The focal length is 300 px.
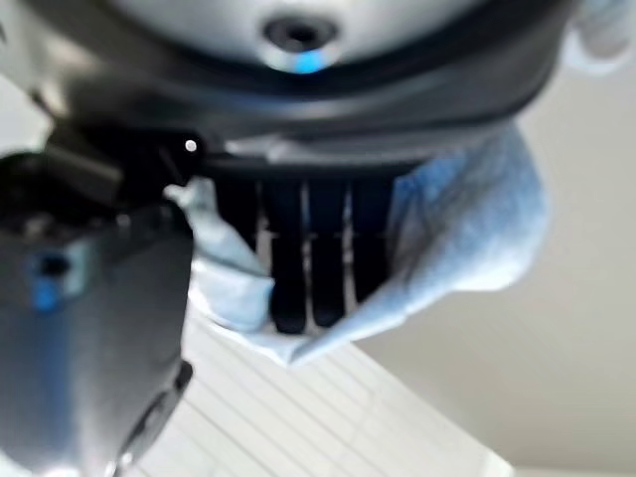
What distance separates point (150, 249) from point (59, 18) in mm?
40

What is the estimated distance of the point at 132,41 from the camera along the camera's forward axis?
0.150 feet

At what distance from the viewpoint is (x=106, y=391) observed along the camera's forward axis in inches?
2.66

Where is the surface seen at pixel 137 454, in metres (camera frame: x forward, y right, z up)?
(0.085, -0.051, -0.058)

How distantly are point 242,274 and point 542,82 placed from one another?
91 mm

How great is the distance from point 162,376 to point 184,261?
0.03m

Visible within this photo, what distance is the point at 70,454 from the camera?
0.219 feet

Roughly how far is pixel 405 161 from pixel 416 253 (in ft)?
0.11

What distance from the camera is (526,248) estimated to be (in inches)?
3.81

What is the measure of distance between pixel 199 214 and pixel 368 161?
53mm

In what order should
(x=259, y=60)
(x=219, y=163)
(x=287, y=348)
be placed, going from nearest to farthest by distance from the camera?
1. (x=259, y=60)
2. (x=219, y=163)
3. (x=287, y=348)

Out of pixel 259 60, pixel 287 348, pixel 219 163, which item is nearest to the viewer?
pixel 259 60

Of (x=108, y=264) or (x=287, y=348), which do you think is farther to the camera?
(x=287, y=348)

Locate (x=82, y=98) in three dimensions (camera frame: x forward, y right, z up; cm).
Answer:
(5.4, -4.2, 2.7)

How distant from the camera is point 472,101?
53 mm

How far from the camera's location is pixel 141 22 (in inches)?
1.72

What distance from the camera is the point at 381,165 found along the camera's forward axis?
0.314 feet

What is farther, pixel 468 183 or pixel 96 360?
pixel 468 183

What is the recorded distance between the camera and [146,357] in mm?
75

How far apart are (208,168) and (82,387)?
0.193ft

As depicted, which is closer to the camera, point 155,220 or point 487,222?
point 155,220

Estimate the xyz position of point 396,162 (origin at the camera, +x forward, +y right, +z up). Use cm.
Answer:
(8.9, 2.3, 2.6)

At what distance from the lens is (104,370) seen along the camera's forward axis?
2.56 inches
